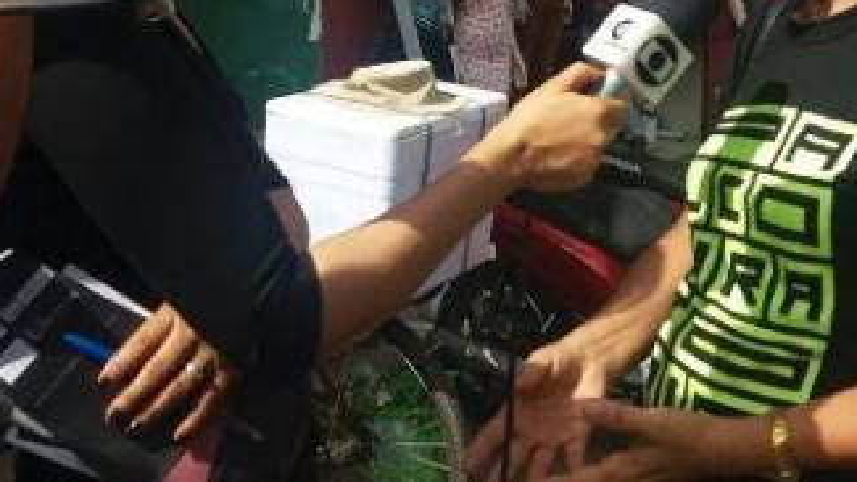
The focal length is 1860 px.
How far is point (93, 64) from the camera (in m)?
3.53
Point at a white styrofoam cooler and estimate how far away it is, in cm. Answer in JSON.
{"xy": [378, 159], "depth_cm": 476.3}
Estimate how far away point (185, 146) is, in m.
3.54
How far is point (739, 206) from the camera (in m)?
3.90
